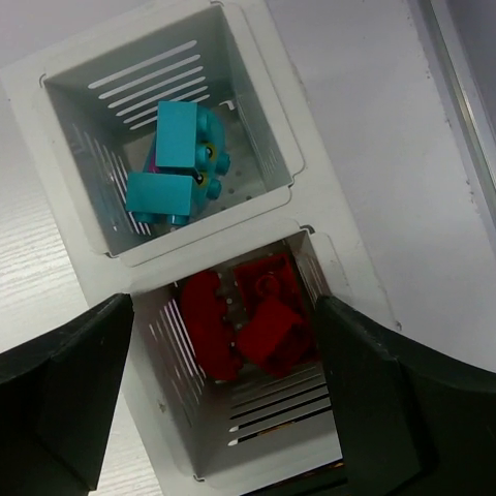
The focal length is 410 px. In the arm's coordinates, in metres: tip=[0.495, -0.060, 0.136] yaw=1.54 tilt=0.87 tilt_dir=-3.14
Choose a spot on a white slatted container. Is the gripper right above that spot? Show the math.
White slatted container: at (84, 95)
Going straight down, the gripper lands at: (231, 283)
Offset right in the image ≈ -0.062 m
Offset up in the image ≈ 0.087 m
Image right, in the arm's axes = (cos(yaw), sin(yaw)) = (cos(1.54), sin(1.54)) = (0.031, 1.000)
Image up, in the arm's axes = (-sin(yaw), cos(yaw)) = (-1.000, 0.031)
Move = offset right × image right + offset up × image up = -0.062 × (0.031, 1.000) + 0.087 × (-1.000, 0.031) = (-0.089, -0.059) m
Goal = tip + move = (0.495, -0.060) + (-0.089, -0.059) = (0.406, -0.119) m
Distance to move = √((-0.089)² + (-0.059)²) = 0.107 m
Lined up (within 0.02 m)? 0.107 ≥ 0.02, so no
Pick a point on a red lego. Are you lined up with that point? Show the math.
Red lego: at (203, 309)
Going straight down, the gripper lands at: (231, 283)
Offset right in the image ≈ -0.016 m
Offset up in the image ≈ -0.013 m
Image right, in the arm's axes = (cos(yaw), sin(yaw)) = (cos(1.54), sin(1.54)) = (0.031, 1.000)
Image up, in the arm's axes = (-sin(yaw), cos(yaw)) = (-1.000, 0.031)
Move = offset right × image right + offset up × image up = -0.016 × (0.031, 1.000) + (-0.013) × (-1.000, 0.031) = (0.013, -0.016) m
Goal = tip + move = (0.495, -0.060) + (0.013, -0.016) = (0.508, -0.076) m
Distance to move = √(0.013² + (-0.016)²) = 0.021 m
Lined up (within 0.02 m)? 0.021 ≥ 0.02, so no
